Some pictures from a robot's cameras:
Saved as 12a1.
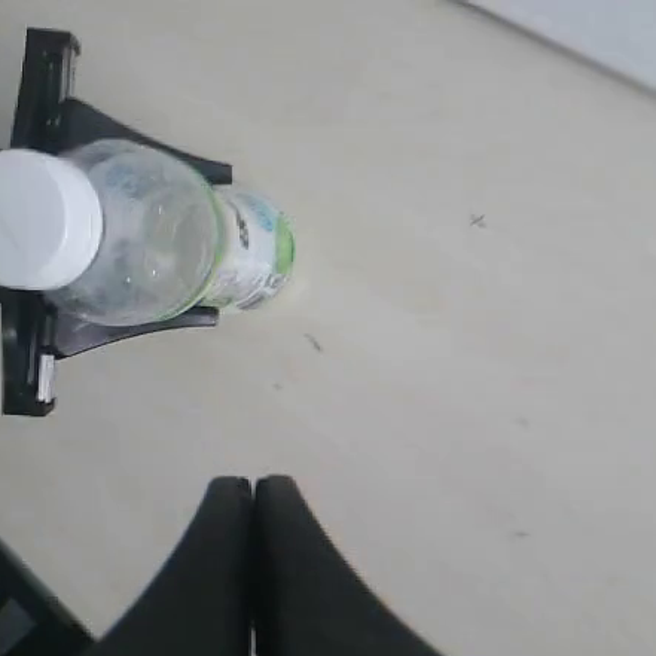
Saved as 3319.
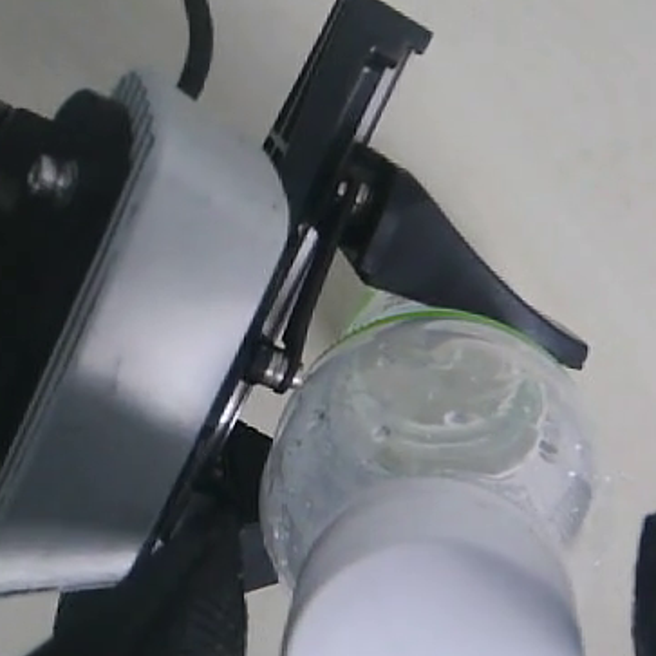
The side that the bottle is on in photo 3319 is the right.
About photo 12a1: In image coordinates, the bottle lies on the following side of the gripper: left.
